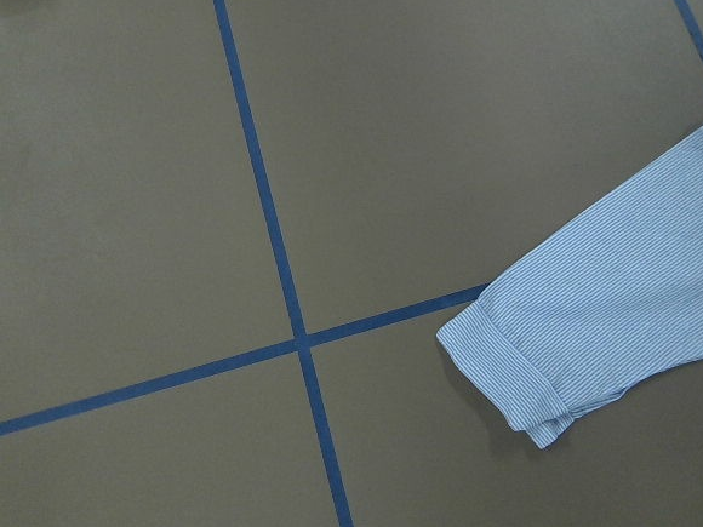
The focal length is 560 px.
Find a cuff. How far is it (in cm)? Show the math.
Location: (483, 354)
Opposite edges: (454, 318), (557, 435)
Size in pixels = √((557 − 454)² + (435 − 318)²) = 156 px
Physical size ≈ 11.4 cm
Distance from the camera = focal length × physical size ÷ size in pixels = 560 × 11.4 ÷ 156 = 40.9 cm
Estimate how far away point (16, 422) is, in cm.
43.7
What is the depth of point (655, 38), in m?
0.496
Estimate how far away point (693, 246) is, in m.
0.454
